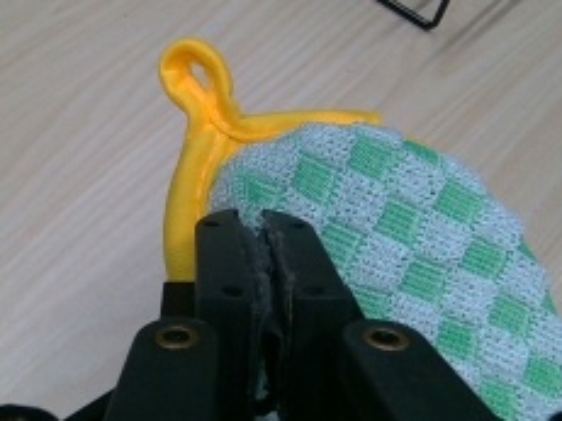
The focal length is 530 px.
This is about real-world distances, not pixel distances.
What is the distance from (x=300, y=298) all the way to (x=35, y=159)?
0.694ft

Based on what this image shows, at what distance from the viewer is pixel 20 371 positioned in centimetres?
19.8

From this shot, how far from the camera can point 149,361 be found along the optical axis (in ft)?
0.21

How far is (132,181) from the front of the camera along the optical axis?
24.8cm

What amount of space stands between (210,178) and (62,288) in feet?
0.37

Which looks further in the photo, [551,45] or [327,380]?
[551,45]

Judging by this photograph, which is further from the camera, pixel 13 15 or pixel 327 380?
pixel 13 15

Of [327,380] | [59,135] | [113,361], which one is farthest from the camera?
[59,135]

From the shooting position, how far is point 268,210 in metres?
0.13

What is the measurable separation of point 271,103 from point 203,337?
8.71 inches

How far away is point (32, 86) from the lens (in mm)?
270

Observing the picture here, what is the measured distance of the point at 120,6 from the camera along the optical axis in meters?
0.31

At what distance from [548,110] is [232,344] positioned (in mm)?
270

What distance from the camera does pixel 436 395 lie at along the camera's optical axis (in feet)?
0.21

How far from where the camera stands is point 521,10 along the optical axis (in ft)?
1.10

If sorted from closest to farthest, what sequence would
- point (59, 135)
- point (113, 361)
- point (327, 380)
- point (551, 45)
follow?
point (327, 380)
point (113, 361)
point (59, 135)
point (551, 45)

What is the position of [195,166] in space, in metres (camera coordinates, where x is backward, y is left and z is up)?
(-0.145, 0.024, 0.012)

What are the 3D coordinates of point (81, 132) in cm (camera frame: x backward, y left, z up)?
(-25.9, 10.2, 4.0)

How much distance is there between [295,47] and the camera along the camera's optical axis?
30.3 centimetres

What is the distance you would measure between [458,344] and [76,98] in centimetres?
22.1

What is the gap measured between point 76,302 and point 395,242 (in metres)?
0.14

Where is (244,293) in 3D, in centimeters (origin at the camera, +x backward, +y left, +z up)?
(-8.2, 0.6, -1.3)

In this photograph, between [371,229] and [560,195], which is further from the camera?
[560,195]
